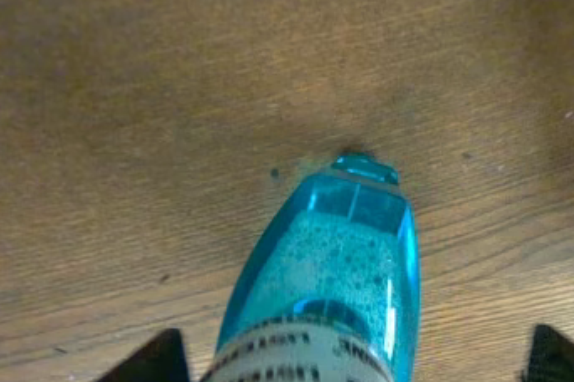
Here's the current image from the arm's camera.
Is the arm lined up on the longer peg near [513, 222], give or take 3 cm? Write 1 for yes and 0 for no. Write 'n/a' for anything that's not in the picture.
n/a
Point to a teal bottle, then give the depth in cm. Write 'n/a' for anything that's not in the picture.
[326, 272], 9 cm
